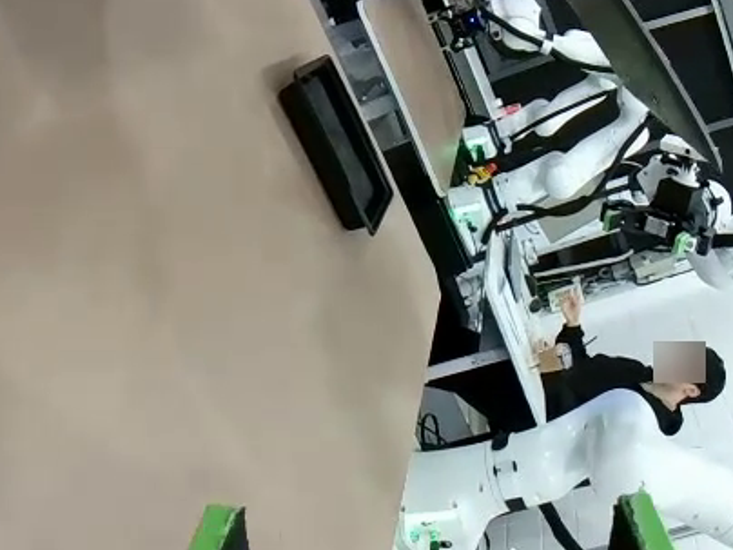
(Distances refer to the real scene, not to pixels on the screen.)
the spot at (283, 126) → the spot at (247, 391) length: 29.8 cm
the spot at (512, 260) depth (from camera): 252.5 cm
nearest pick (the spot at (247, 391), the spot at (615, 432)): The spot at (247, 391)
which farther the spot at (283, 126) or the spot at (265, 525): The spot at (283, 126)
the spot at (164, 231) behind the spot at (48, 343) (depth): 12.0 cm
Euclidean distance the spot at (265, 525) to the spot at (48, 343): 19.0 cm
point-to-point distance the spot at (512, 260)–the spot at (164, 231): 222.5 cm
